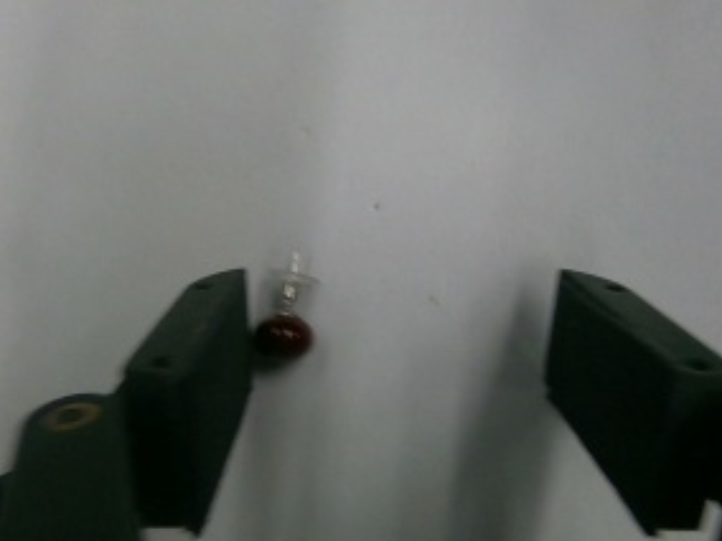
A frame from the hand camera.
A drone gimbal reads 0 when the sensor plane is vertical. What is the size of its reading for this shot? ~81 degrees.
